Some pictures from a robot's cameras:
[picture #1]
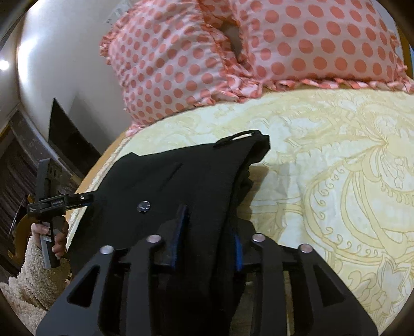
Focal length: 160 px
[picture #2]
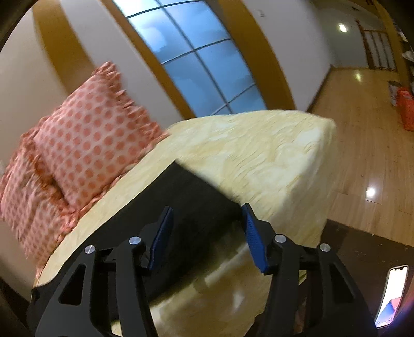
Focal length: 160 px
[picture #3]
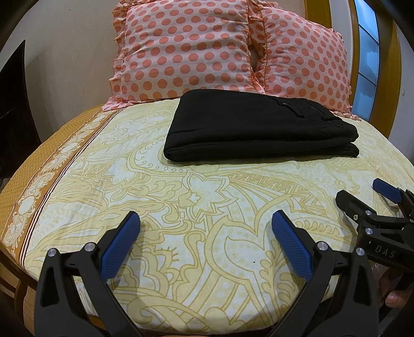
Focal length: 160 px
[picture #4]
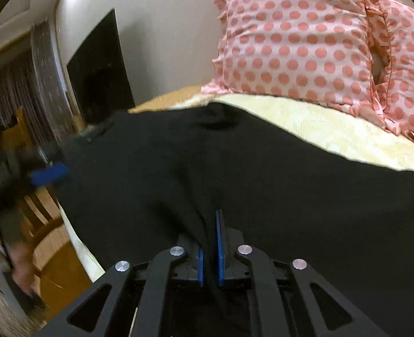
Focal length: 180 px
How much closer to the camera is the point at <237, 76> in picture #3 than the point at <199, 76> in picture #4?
269 mm.
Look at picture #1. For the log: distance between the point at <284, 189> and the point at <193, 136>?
200 mm.
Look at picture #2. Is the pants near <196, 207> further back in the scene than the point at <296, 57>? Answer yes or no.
No.
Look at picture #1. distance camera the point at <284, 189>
136 mm.
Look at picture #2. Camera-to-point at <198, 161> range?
234 mm.
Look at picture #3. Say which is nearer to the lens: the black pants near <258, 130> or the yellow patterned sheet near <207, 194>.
The yellow patterned sheet.
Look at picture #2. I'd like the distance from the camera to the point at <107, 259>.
61 mm.
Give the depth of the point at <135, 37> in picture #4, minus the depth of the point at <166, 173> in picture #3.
571 mm.
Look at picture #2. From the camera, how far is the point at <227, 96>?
1194 mm.
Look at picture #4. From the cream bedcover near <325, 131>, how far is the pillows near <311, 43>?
239 mm.
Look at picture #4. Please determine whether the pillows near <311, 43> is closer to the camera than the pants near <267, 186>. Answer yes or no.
No.
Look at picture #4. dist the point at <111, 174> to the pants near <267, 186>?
173 mm.
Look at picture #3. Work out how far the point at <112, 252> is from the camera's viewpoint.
66 mm.
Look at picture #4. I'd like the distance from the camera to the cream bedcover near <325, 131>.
228 mm.
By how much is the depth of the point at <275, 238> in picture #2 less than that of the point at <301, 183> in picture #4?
68 mm.
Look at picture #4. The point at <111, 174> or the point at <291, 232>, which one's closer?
The point at <291, 232>.
